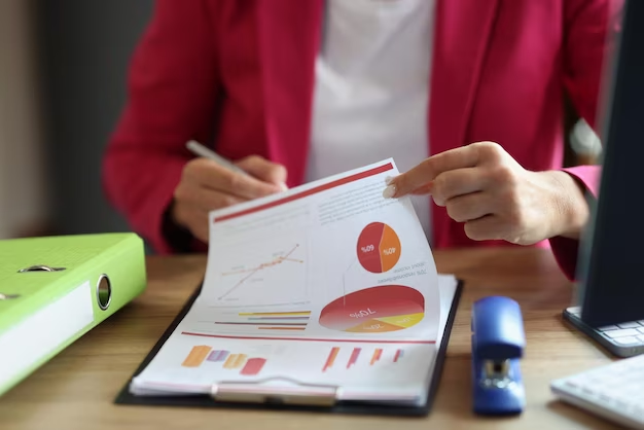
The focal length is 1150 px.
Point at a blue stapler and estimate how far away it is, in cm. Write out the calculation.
Pixel: (497, 357)
Opposite edges: (496, 296), (498, 415)
Apparent span = sqrt((498 - 496)**2 + (415 - 296)**2) = 119 px
Actual span ~ 8.1 cm
Distance from the camera = focal length * actual span / apparent span = 1150 * 8.1 / 119 = 78.3 cm
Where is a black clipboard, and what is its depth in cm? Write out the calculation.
Pixel: (290, 406)
Opposite edges: (120, 391), (441, 372)
Apparent span = sqrt((441 - 120)**2 + (391 - 372)**2) = 322 px
Actual span ~ 22.1 cm
Distance from the camera = focal length * actual span / apparent span = 1150 * 22.1 / 322 = 78.9 cm
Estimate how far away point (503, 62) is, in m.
1.176
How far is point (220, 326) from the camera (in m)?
0.926
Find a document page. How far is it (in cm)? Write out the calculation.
Pixel: (314, 295)
Opposite edges: (135, 379), (431, 255)
Apparent span = sqrt((431 - 135)**2 + (379 - 255)**2) = 321 px
Actual span ~ 25.5 cm
Distance from the camera = focal length * actual span / apparent span = 1150 * 25.5 / 321 = 91.4 cm
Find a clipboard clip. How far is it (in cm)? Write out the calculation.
Pixel: (275, 392)
Opposite edges: (211, 390), (336, 394)
Apparent span = sqrt((336 - 211)**2 + (394 - 390)**2) = 125 px
Actual span ~ 8.7 cm
Distance from the camera = focal length * actual span / apparent span = 1150 * 8.7 / 125 = 80.0 cm
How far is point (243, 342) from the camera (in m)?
0.889
